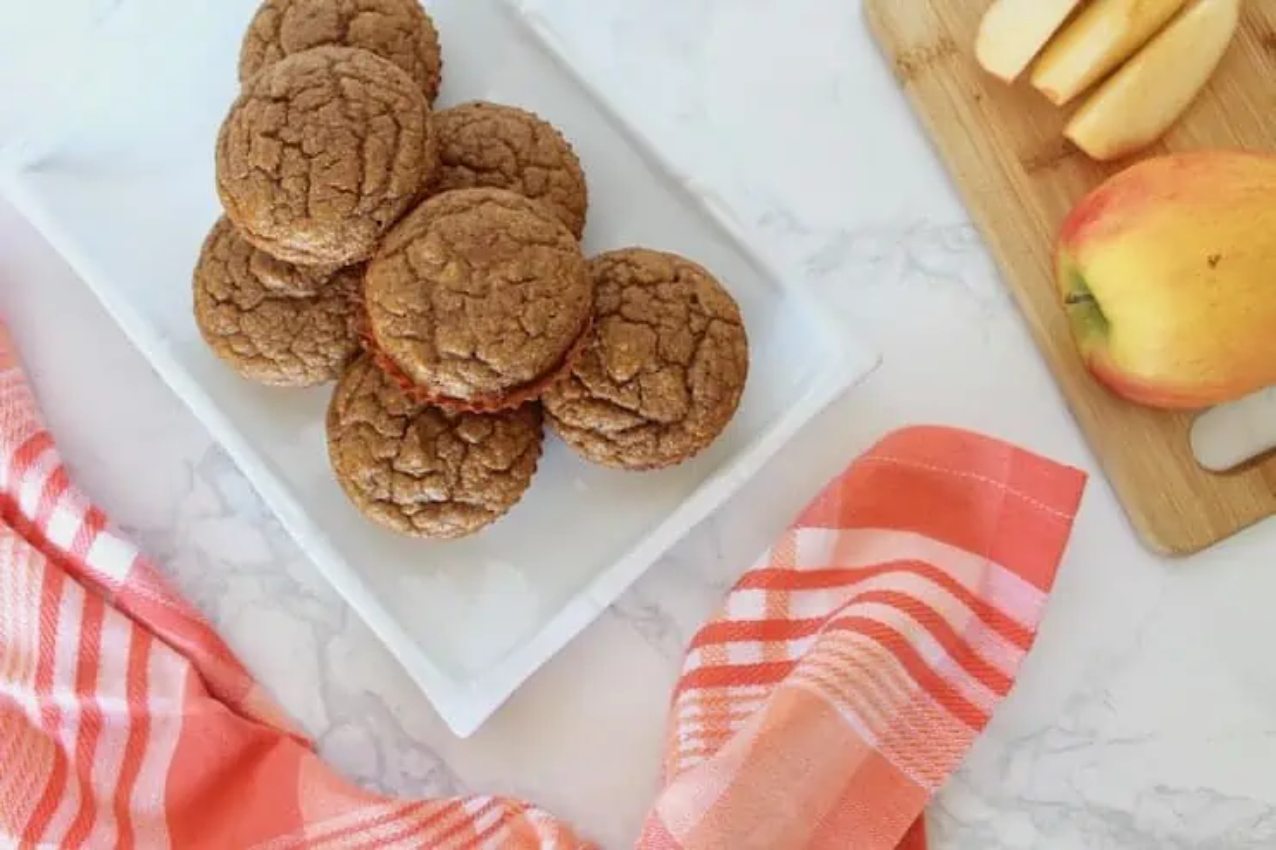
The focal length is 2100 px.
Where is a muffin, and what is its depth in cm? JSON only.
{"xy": [478, 300], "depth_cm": 64.5}
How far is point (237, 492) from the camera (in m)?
0.762
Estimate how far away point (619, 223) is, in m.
0.744
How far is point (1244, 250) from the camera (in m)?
0.716
